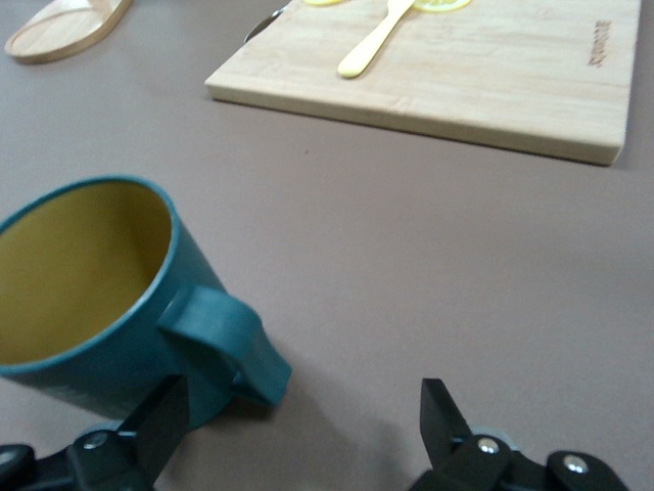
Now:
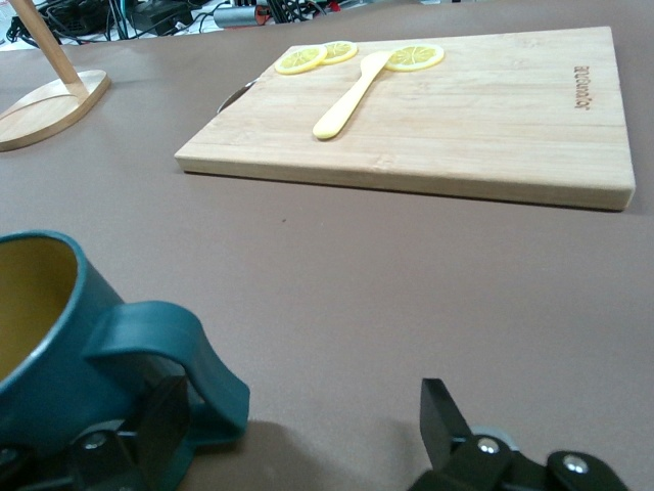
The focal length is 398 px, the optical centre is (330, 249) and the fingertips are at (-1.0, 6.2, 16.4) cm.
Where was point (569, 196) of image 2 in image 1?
[564, 149]
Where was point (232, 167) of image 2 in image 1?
[260, 98]
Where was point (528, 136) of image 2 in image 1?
[538, 89]
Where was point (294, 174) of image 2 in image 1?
[318, 109]
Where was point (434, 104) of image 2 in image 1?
[455, 50]
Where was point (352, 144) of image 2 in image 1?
[373, 84]
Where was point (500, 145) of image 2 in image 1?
[510, 96]
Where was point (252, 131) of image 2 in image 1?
[279, 63]
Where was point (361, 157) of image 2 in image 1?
[381, 97]
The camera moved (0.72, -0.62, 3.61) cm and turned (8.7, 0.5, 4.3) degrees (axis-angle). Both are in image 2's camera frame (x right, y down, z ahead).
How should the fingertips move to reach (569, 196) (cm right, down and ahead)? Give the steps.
Match in image 1: (564, 149)
Lens distortion: small
Without the rotation = (564, 149) rotated by (-8.7, -0.5, -4.3) degrees = (547, 195)
Disparity in x = 547 - 569 = -22 px
Pixels from centre = 547 - 330 = 217 px
Depth = (focal length * move right - pixels from centre * move ahead) / disparity = (398 * 0.72 - 217 * 3.61) / (-22) = (286.56 - 783.37) / (-22) = -496.81 / (-22) = 22.6 cm
Right of the camera ~ 13.8 cm
Down from the camera ~ -3.0 cm
From the fingertips = (right, down, depth) - fingertips = (13.8, -3.0, 22.6) - (-1.0, 6.2, 16.4) = (14.8, -9.2, 6.2) cm
Would closing now pinch that exact spot? no
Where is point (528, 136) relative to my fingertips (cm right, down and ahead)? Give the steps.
Match in image 1: (538, 89)
Lens distortion: small
Without the rotation = (538, 89) rotated by (-8.7, -0.5, -4.3) degrees = (514, 142)
Disparity in x = 514 - 528 = -14 px
Pixels from centre = 514 - 330 = 184 px
Depth = (focal length * move right - pixels from centre * move ahead) / disparity = (398 * 0.72 - 184 * 3.61) / (-14) = (286.56 - 664.24) / (-14) = -377.68 / (-14) = 27.0 cm
Right of the camera ~ 13.7 cm
Down from the camera ~ -7.7 cm
From the fingertips = (right, down, depth) - fingertips = (13.7, -7.7, 27.0) - (-1.0, 6.2, 16.4) = (14.7, -13.9, 10.6) cm
Would closing now pinch that exact spot? no
